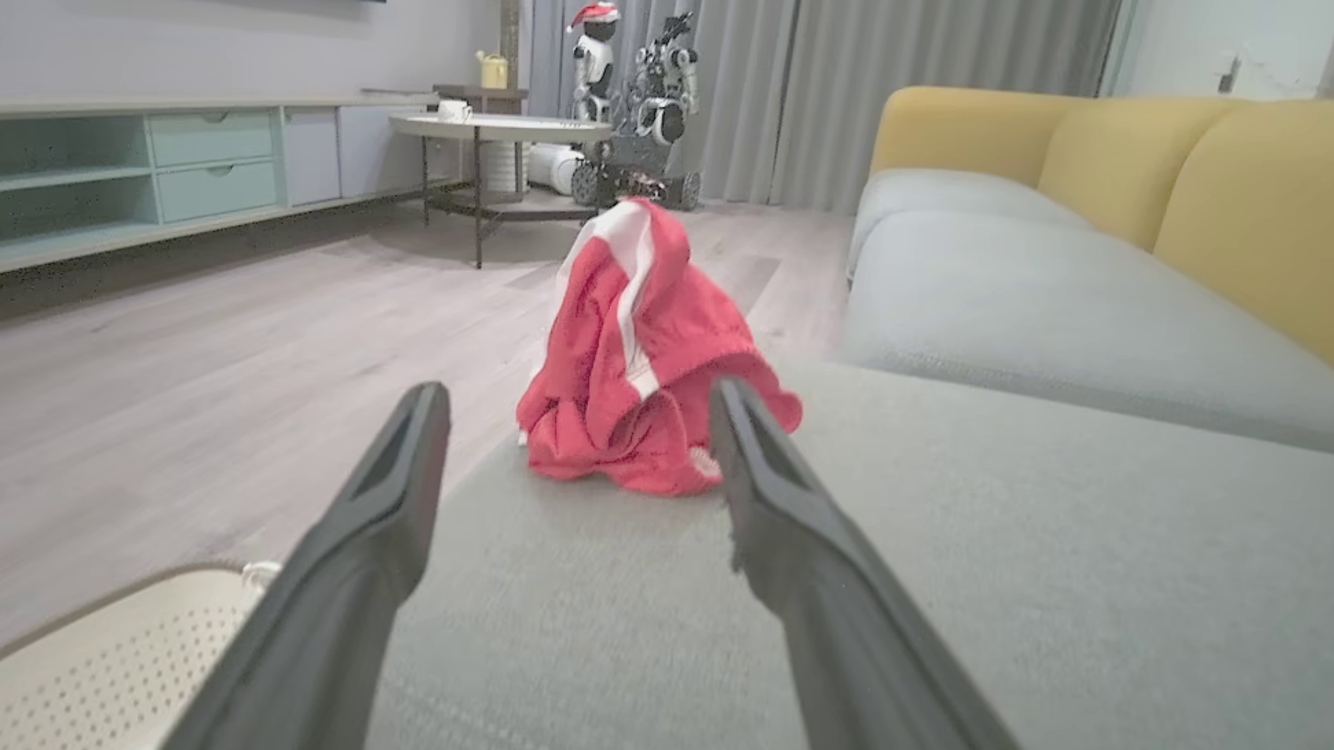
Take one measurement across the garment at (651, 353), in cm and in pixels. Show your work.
Real span ≈ 15.9 cm
Edges: (525, 439), (730, 300)
Span in pixels = √((730 - 525)² + (439 - 300)²) = 248 px
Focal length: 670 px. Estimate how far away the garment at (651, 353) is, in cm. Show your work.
Depth = focal length · real span / span in pixels = 670 · 15.9 / 248 = 43.0 cm
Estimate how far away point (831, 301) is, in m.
2.12
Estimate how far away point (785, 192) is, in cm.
385.3
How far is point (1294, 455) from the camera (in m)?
0.47
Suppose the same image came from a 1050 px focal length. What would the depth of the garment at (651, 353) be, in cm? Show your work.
Depth = focal length · real span / span in pixels = 1050 · 15.9 / 248 = 67.3 cm
